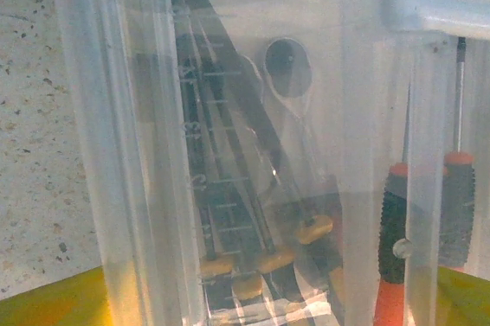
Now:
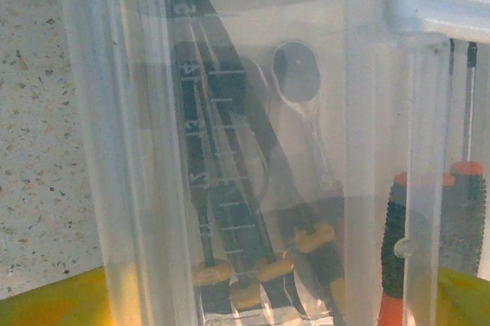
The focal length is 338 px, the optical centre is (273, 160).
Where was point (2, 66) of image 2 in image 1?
out of view
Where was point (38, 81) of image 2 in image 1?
out of view
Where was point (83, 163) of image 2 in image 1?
[7, 190]
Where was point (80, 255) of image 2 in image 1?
[9, 283]
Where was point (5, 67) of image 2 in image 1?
out of view
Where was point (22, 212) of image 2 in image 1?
out of view
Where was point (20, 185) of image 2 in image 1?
out of view
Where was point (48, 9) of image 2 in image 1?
out of view
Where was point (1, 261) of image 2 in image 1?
out of view
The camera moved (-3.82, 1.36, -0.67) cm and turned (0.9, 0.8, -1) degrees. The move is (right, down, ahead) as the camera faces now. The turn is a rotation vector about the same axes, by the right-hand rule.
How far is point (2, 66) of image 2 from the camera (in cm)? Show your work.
Match in image 1: out of view, so can't triangulate
Depth ≈ 15.3 cm
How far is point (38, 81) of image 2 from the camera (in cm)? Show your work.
Match in image 1: out of view, so can't triangulate
Depth ≈ 15.8 cm
